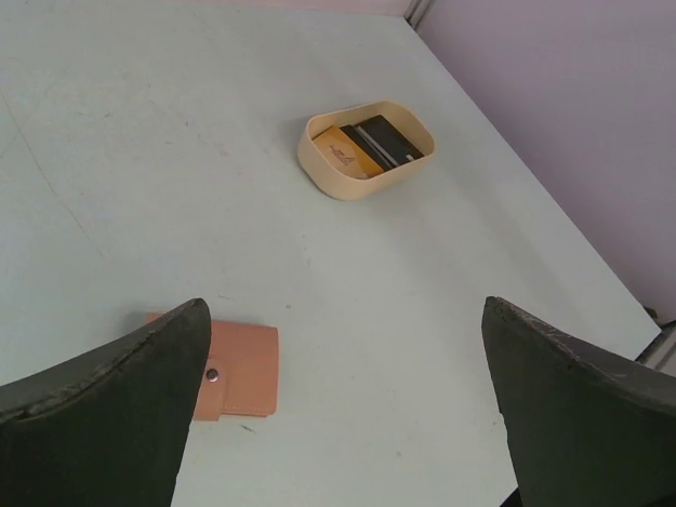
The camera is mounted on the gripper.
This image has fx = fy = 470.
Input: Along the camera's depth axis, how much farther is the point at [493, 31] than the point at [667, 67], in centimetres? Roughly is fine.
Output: Roughly 18 cm.
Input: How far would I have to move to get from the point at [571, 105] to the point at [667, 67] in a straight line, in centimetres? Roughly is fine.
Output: Roughly 14 cm.
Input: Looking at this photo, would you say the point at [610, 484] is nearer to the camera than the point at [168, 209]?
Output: Yep.
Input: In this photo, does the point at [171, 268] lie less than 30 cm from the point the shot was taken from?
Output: Nope.
